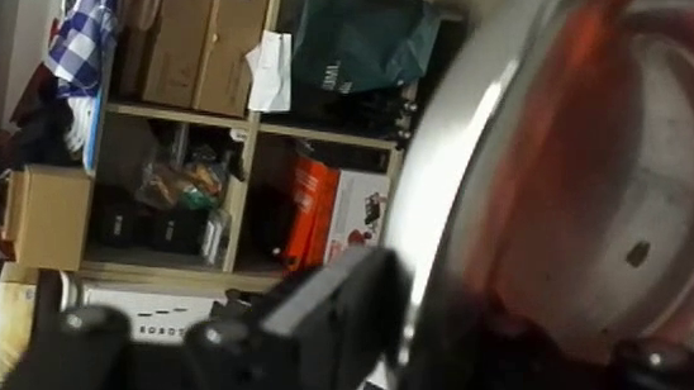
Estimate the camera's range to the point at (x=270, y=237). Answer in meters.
Close to 2.064 meters.
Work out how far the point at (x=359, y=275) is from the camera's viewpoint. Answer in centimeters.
It's about 14.5 centimeters away.
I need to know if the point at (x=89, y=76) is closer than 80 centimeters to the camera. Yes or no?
No
